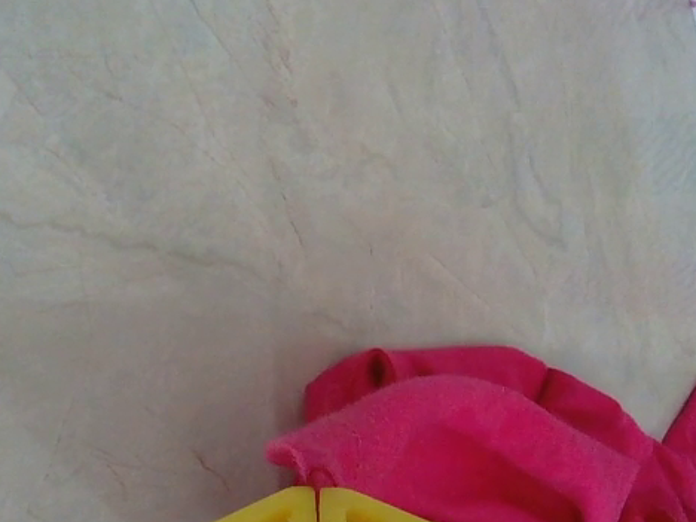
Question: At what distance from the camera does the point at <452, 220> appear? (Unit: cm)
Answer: About 31.8 cm.

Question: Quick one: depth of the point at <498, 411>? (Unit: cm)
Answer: About 28.3 cm.

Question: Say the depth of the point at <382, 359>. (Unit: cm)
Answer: About 26.7 cm.

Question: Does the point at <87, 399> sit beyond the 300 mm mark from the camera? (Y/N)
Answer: N.

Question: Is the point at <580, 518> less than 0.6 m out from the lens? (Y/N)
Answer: Y.

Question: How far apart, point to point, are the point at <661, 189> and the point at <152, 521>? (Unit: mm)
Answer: About 432 mm.

